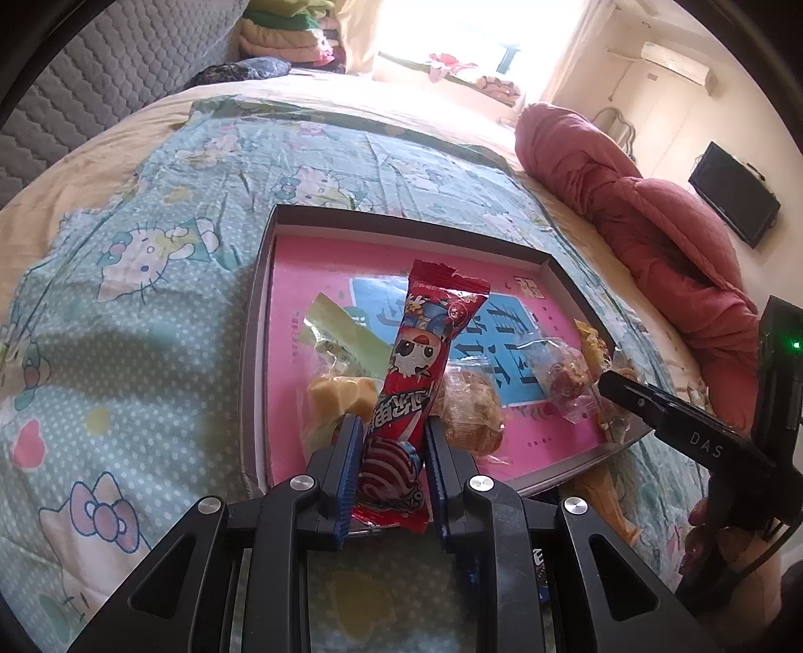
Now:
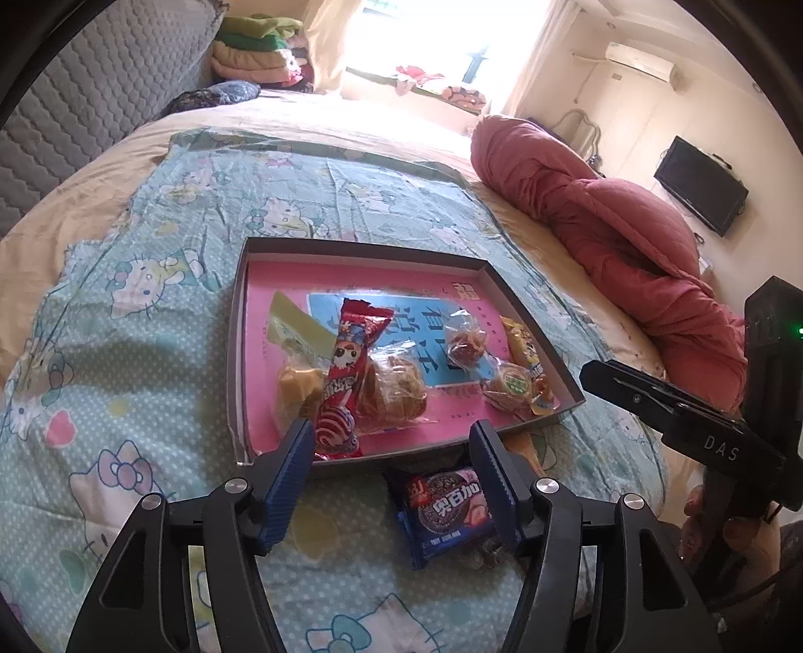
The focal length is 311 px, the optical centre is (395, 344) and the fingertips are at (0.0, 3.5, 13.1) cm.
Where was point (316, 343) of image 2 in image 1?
[363, 348]
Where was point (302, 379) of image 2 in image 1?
[341, 385]
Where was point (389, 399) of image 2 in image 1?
[460, 424]
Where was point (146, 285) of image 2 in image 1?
[145, 260]
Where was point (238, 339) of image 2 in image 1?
[259, 331]
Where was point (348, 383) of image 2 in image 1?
[417, 401]
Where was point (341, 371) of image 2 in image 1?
[406, 381]
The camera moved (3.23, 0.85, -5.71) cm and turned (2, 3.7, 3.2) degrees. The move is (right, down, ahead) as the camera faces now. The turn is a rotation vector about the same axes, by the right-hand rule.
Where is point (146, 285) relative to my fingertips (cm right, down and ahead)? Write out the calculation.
Match in image 1: (145, 260)
Lens distortion: too large to triangulate
Depth ≈ 21.2 cm
Right of the camera ≈ -22.7 cm
Down from the camera ≈ -5.4 cm
From the fingertips = (right, down, depth) − fingertips = (-22.7, -5.4, 21.2) − (0.0, 3.5, 13.1) = (-22.7, -8.9, 8.1) cm
If I closed now, would that point be between the fingertips? no
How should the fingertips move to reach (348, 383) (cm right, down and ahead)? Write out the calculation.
Match in image 1: (417, 401)
Lens distortion: small
Without the rotation = (417, 401) rotated by (-2, -3.7, -3.2) degrees = (400, 411)
Parallax in x = 400 − 348 = 52 px
Pixels from centre = 400 − 395 = 5 px
Depth = (focal length × move right − pixels from centre × move ahead) / parallax = (311 × 3.23 − 5 × (-5.71)) / 52 = (1004.53 − (-28.55)) / 52 = 1033.08 / 52 = 19.9 cm
Right of the camera = (x − centre x) × depth / focal length = (348 − 395) × 19.9 / 311 = -3.0 cm
Down from the camera = (y − centre y) × depth / focal length = (383 − 344) × 19.9 / 311 = 2.5 cm
From the fingertips = (right, down, depth) − fingertips = (-3.0, 2.5, 19.9) − (0.0, 3.5, 13.1) = (-3.0, -1.0, 6.8) cm
If I closed now, would that point be between the fingertips? no
